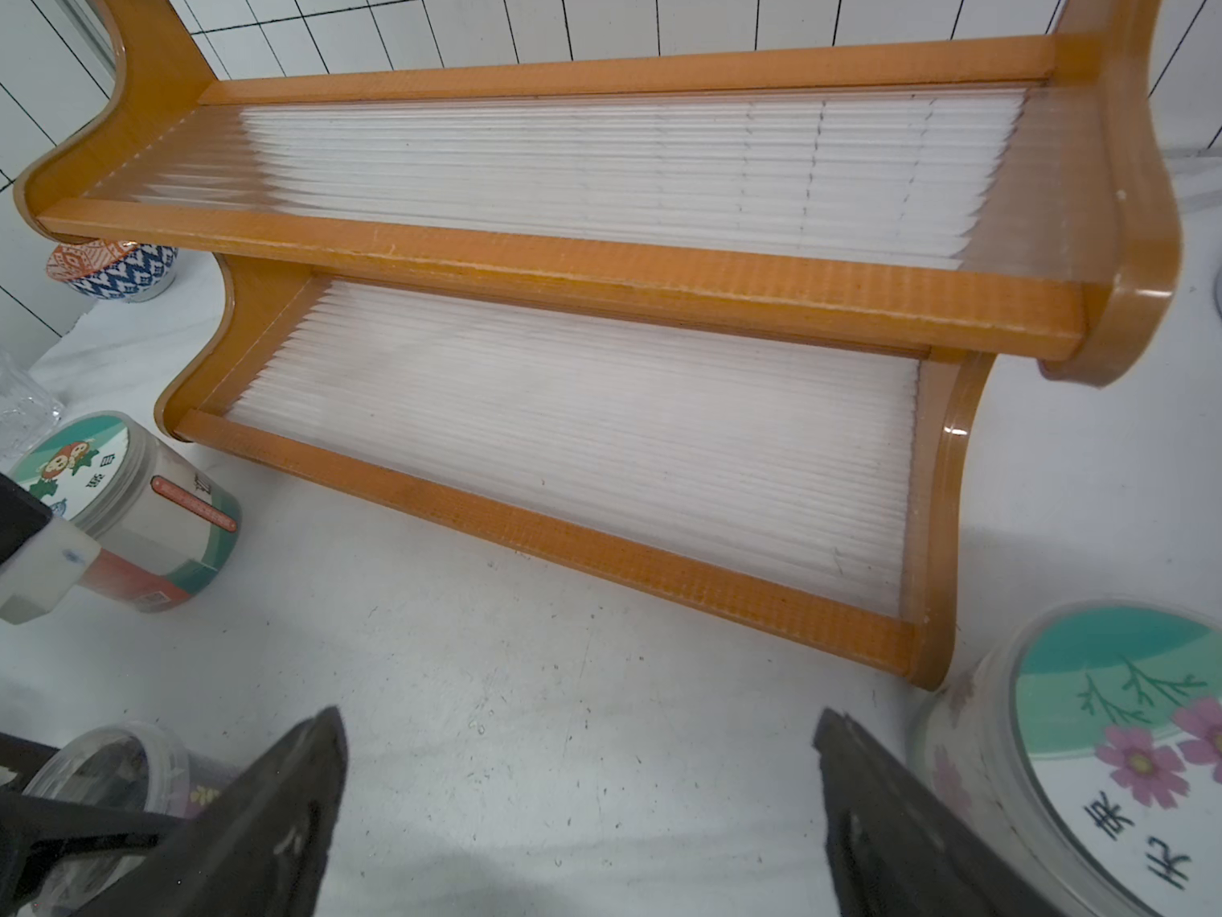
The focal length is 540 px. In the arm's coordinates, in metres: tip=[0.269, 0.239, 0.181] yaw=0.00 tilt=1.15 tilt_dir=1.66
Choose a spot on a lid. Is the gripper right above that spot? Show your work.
Lid: at (1195, 766)
Going straight down, the gripper lands at: (657, 837)
Offset right in the picture ~ 0.145 m
Offset up in the picture ~ 0.006 m
Picture right, in the arm's axes = (cos(yaw), sin(yaw)) = (cos(0.00), sin(0.00)) = (1.000, 0.000)
Picture up, in the arm's axes = (-sin(yaw), cos(yaw)) = (0.000, 1.000)
Move = offset right * picture right + offset up * picture up = 0.145 * (1.000, 0.000) + 0.006 * (0.000, 1.000) = (0.145, 0.006) m
Goal = tip + move = (0.269, 0.239) + (0.145, 0.006) = (0.414, 0.245) m
Length of the move = sqrt(0.145**2 + 0.006**2) = 0.145 m
Lined up (within 0.02 m)? 0.145 >= 0.02, so no
